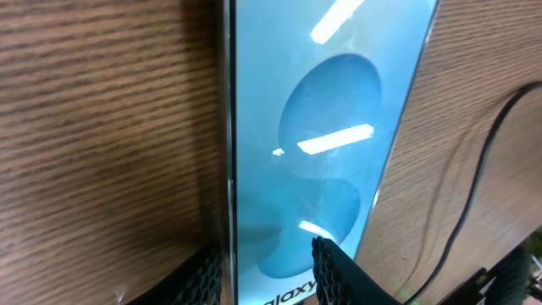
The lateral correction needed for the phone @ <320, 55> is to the right.
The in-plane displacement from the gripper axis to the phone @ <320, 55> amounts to 0.014 m to the right and 0.063 m up.
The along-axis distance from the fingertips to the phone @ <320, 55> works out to 0.008 m.
